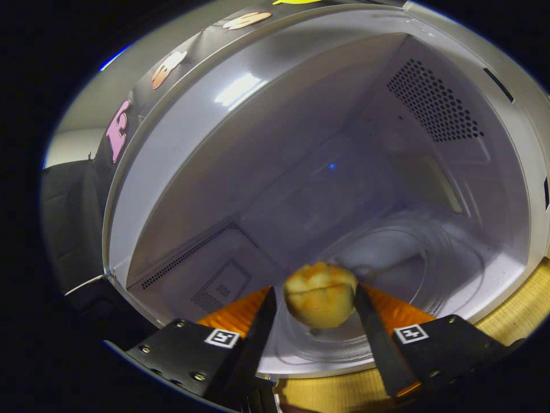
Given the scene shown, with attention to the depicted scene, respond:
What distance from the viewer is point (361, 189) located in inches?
10.47

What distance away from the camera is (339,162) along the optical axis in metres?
0.26

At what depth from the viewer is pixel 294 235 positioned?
0.996ft

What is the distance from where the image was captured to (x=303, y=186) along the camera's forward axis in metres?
0.28

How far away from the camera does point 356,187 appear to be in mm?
267

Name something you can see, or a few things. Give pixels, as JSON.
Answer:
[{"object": "glass turntable", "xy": [401, 269]}, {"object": "open microwave", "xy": [533, 172]}]
